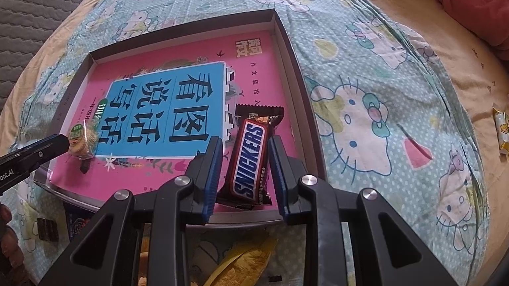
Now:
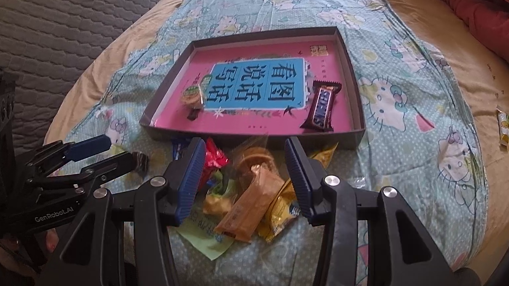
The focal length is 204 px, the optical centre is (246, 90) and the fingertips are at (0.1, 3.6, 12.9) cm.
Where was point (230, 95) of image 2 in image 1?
[122, 133]
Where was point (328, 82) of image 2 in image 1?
[261, 107]
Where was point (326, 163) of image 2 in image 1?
[258, 270]
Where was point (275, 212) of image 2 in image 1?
out of view
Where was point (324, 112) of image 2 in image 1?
[252, 170]
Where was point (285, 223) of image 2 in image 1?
out of view
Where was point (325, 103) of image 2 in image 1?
[254, 153]
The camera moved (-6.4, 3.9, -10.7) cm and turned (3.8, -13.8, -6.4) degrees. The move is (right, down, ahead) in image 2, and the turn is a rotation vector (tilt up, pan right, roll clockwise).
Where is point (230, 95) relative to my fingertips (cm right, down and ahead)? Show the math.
In image 1: (122, 133)
Lens distortion: too large to triangulate
Depth by eye ≈ 31.4 cm
Right of the camera = (x - centre x) × depth / focal length = (230 - 246) × 31.4 / 204 = -2.5 cm
Down from the camera = (y - centre y) × depth / focal length = (95 - 90) × 31.4 / 204 = 0.8 cm
Offset = (right, down, depth) - fingertips = (-2.5, 0.8, 31.4) - (0.1, 3.6, 12.9) = (-2.6, -2.8, 18.5) cm
Would the fingertips close on that exact spot? no
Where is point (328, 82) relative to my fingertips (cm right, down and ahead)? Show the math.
In image 1: (261, 107)
Lens distortion: small
Without the rotation = (261, 107) rotated by (-3.8, 13.8, 6.4) degrees = (310, 126)
Parallax in y = 126 - 82 = 44 px
Pixels from centre = 126 - 90 = 36 px
Depth = (focal length × move down - pixels from centre × move ahead) / parallax = (204 × 3.9 - 36 × (-10.7)) / 44 = (795.6 - (-385.2)) / 44 = 1180.8 / 44 = 26.8 cm
Right of the camera ≈ 11.5 cm
Down from the camera ≈ -1.0 cm
Offset = (right, down, depth) - fingertips = (11.5, -1.0, 26.8) - (0.1, 3.6, 12.9) = (11.4, -4.6, 13.9) cm
Would the fingertips close on that exact spot? no
